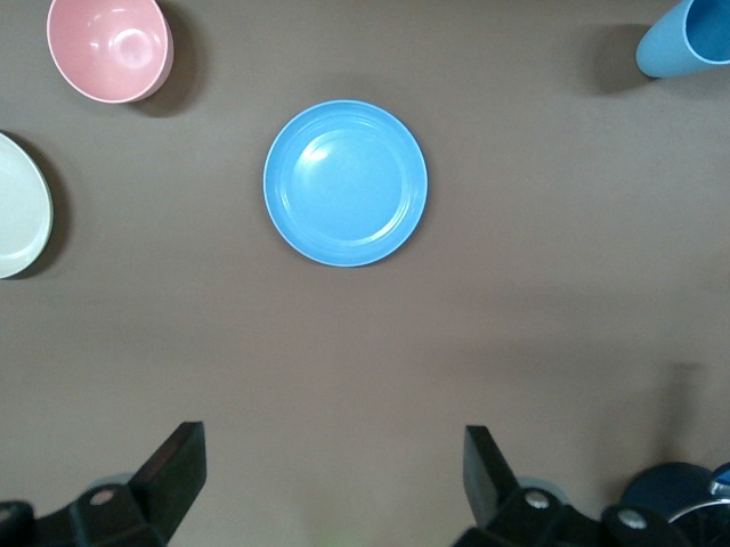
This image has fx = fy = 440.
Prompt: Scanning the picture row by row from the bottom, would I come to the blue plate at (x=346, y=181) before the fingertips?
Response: no

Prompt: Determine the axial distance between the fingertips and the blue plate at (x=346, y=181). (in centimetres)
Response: roughly 40.4 cm

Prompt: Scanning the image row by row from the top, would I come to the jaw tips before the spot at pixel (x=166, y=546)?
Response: yes

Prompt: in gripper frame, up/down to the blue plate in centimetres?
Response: 13.0 cm up

